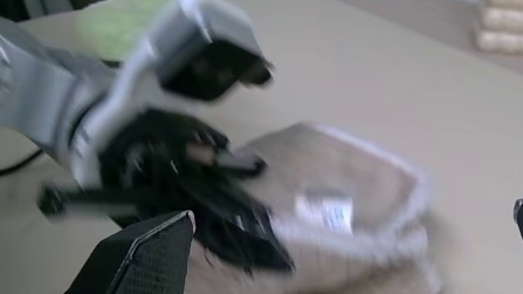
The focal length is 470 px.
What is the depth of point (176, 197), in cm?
19.3
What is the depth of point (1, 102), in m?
0.246
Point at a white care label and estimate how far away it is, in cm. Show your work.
Position in the image: (322, 207)
Opposite edges: (296, 211), (352, 211)
Apparent size = 352 − 296 = 56 px
Physical size ≈ 3.7 cm
Depth = focal length × physical size / apparent size = 470 × 3.7 / 56 = 31.1 cm
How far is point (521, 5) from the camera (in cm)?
56.0
